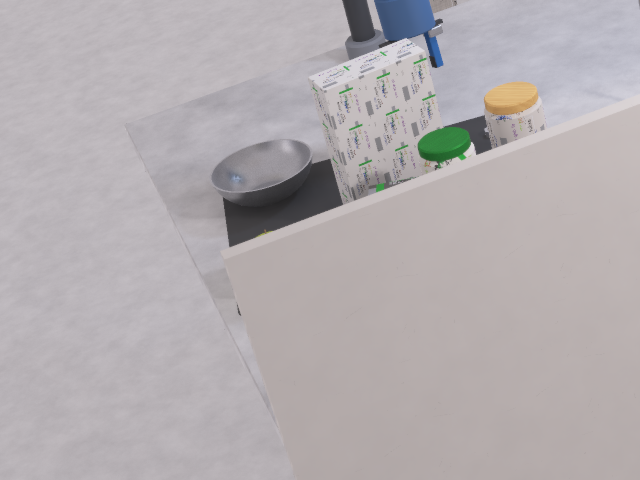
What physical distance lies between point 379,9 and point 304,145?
233mm

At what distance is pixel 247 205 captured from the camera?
2.310m

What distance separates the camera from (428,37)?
2337mm

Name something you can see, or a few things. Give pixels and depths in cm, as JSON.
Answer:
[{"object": "bowl", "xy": [262, 172], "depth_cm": 240.2}]

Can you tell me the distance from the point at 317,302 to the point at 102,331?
2.289 meters

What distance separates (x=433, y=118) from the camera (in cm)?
218.5

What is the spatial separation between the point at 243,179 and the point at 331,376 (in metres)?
0.785

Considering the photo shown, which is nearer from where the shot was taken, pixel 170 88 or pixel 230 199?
pixel 230 199

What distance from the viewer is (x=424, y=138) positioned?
6.805ft

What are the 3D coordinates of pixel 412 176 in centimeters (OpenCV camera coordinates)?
(13.0, -8.9, 220.9)

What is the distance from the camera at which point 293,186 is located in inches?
90.27

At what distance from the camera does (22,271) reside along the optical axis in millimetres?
4218

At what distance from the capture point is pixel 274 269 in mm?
1584

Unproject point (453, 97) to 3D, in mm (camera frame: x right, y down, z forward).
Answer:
(211, -225, 2490)

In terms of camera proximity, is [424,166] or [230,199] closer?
[424,166]

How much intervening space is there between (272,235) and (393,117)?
0.622 metres

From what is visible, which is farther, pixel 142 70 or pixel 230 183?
pixel 142 70

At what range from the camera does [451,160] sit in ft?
6.683
